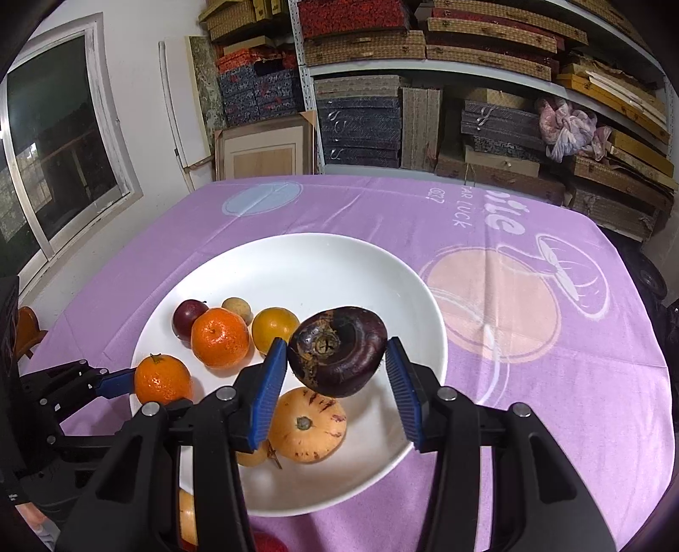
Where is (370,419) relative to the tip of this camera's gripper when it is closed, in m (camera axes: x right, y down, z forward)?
(0.022, 0.054, 0.022)

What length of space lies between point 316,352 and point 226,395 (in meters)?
0.048

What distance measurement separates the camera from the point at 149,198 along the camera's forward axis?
1067mm

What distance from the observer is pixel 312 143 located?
43.05 inches

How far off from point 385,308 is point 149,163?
4.671 feet

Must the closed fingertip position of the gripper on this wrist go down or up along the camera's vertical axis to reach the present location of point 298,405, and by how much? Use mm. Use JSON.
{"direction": "down", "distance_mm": 34}

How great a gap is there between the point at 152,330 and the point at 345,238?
0.698ft

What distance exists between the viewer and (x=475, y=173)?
3.066 feet

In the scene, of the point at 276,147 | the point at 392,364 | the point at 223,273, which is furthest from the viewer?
the point at 276,147

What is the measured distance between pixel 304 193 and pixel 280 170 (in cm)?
85.9

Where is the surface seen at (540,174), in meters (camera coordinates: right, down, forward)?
(0.904, -0.465, 0.812)

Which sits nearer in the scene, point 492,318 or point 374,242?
point 492,318

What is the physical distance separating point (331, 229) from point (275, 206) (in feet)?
0.463

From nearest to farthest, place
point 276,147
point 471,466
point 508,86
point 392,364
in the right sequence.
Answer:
point 471,466 < point 392,364 < point 508,86 < point 276,147

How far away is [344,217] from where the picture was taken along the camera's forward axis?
0.372m

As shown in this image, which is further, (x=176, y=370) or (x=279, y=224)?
(x=279, y=224)

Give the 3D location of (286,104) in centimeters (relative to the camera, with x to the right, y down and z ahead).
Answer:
(-25.7, -91.7, 112.7)

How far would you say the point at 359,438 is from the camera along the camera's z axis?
0.460 ft

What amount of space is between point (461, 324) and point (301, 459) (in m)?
0.171

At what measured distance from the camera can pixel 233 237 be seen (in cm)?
37.0

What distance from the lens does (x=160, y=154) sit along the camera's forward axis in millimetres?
1037

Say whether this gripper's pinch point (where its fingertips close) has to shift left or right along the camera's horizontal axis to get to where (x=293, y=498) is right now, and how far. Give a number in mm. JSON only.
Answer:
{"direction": "left", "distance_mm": 23}

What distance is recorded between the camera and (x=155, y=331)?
0.202m

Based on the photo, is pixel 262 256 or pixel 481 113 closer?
pixel 262 256

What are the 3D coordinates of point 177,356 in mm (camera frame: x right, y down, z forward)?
(-147, 71, 204)

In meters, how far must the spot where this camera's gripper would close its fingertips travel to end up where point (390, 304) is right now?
0.098

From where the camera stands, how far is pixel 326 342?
11.6cm
